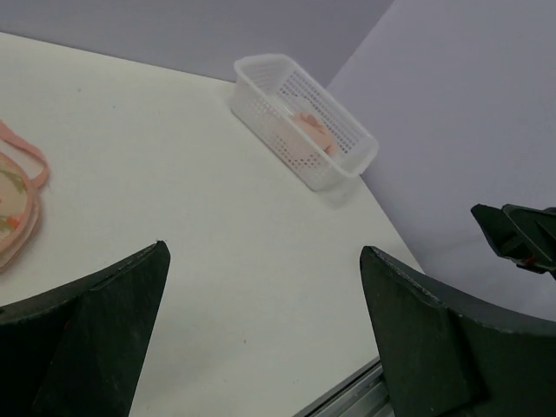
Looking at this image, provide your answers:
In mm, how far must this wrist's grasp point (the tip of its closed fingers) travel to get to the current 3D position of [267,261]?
425

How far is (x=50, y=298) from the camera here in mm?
87

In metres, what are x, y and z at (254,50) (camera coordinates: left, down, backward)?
(0.054, -0.384, -0.812)

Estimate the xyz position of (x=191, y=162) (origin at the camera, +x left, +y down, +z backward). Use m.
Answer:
(0.152, -0.085, -0.606)

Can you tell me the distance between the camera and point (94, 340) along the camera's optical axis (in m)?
0.091

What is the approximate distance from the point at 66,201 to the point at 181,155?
0.706 ft

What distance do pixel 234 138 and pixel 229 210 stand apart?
198 millimetres

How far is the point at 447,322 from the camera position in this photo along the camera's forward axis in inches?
2.93

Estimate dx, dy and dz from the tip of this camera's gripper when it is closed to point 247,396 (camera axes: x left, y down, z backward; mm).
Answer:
(31, 214, -272)

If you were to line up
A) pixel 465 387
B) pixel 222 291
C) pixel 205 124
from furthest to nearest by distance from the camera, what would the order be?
pixel 205 124 > pixel 222 291 > pixel 465 387

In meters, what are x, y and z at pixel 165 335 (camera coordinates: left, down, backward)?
(0.135, 0.152, -0.410)

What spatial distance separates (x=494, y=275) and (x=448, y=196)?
8.12 inches

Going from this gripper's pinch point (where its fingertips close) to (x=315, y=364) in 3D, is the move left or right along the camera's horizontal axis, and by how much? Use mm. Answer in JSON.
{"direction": "right", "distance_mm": 64}

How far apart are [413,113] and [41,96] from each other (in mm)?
793

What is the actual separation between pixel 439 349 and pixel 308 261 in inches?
21.66

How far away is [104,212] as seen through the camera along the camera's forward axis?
0.458 meters

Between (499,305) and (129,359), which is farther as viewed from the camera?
(499,305)

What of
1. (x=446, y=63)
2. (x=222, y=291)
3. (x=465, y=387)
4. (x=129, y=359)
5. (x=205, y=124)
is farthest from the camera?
(x=446, y=63)

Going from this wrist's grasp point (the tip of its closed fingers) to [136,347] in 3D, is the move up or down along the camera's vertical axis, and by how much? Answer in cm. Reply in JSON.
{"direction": "down", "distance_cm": 3.0}

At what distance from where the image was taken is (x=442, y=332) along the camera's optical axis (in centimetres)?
7.7

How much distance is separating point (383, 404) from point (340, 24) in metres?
0.846

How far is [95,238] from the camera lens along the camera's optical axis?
0.430 metres

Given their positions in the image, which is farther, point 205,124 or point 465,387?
point 205,124

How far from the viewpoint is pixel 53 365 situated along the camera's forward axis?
0.074 metres

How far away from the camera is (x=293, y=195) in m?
0.714

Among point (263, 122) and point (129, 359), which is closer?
point (129, 359)

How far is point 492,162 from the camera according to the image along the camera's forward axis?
744 mm
